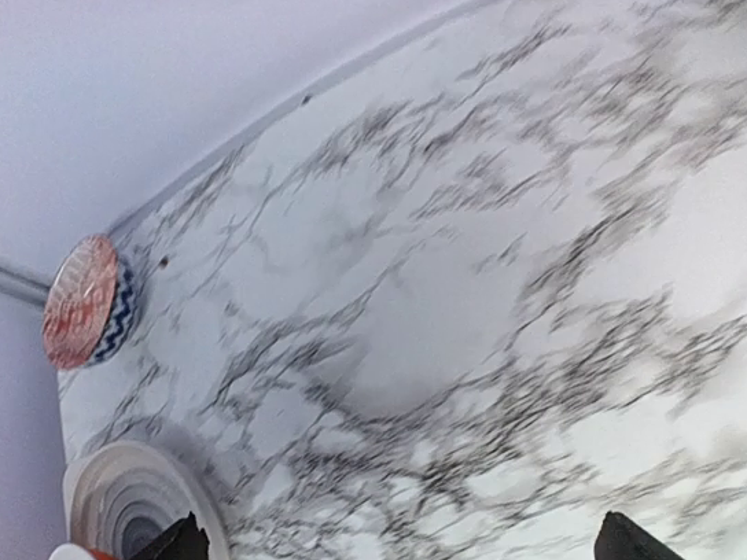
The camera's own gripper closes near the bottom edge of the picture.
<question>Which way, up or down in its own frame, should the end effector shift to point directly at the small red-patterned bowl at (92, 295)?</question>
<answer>down</answer>
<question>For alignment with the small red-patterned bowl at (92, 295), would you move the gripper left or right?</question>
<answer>left</answer>
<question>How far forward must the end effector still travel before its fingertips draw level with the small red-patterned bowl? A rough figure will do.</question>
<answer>10 inches</answer>
